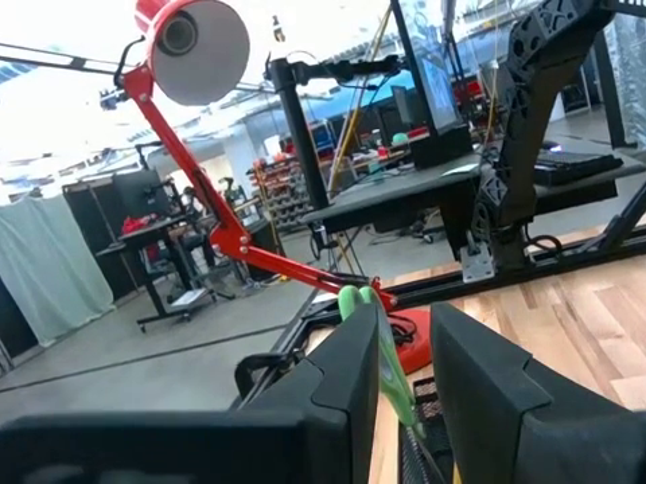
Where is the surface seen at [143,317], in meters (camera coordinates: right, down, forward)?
(-1.955, 0.836, 4.963)

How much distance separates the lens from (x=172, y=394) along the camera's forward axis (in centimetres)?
278.7

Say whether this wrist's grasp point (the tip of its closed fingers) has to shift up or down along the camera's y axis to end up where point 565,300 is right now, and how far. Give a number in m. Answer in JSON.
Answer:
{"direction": "down", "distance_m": 0.060}

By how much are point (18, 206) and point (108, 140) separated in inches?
44.04

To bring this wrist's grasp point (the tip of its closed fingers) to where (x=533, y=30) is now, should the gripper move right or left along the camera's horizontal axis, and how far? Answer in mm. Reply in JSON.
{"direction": "right", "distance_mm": 195}

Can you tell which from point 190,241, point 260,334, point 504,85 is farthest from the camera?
point 190,241

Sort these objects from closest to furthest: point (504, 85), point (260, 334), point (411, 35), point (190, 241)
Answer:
point (504, 85), point (411, 35), point (260, 334), point (190, 241)

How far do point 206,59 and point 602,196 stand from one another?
0.86 metres

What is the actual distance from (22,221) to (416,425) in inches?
208.99

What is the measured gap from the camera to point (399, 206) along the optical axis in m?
1.10

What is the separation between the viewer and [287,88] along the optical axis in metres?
1.08

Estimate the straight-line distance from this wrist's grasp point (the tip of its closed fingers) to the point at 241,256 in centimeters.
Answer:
50.7

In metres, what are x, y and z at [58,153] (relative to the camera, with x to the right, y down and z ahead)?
(-2.848, -0.955, 4.988)

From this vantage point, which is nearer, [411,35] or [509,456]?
[509,456]

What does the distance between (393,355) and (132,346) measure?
4.26 metres

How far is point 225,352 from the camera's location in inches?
123.76

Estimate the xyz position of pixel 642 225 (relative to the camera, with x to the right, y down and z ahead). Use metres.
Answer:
(0.515, -0.027, 0.652)

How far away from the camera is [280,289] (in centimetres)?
422.1

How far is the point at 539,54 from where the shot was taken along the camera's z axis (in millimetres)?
434

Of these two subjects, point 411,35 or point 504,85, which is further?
point 411,35

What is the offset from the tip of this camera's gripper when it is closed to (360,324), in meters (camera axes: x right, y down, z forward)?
(-0.013, -0.003, -0.017)

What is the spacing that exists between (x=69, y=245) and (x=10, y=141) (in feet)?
3.90

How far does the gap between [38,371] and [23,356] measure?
327mm

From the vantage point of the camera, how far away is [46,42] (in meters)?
4.06

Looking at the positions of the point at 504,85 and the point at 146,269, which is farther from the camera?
the point at 146,269

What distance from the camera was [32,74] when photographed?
4.67 m

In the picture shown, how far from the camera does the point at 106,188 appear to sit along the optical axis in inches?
200.29
